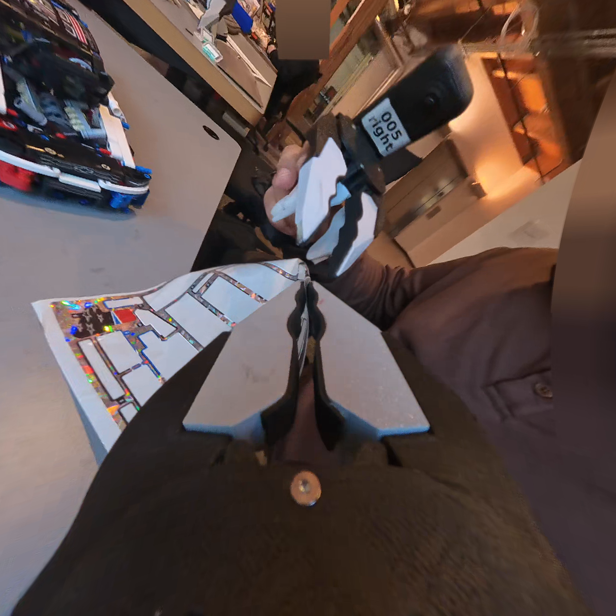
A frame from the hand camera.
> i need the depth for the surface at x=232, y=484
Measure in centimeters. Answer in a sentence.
The surface at x=232, y=484 is at a depth of 5.0 centimeters.
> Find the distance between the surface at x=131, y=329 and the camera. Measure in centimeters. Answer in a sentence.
The depth of the surface at x=131, y=329 is 18.6 centimeters.
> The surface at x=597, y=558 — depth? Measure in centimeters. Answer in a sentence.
Seen from the camera, the surface at x=597, y=558 lies at a depth of 13.6 centimeters.
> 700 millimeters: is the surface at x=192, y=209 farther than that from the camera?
no
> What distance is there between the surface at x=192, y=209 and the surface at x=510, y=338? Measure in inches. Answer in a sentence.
A straight line from the surface at x=192, y=209 to the surface at x=510, y=338 would be 14.8 inches long.
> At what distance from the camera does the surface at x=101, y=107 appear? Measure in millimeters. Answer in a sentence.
The surface at x=101, y=107 appears at a camera distance of 236 millimeters.
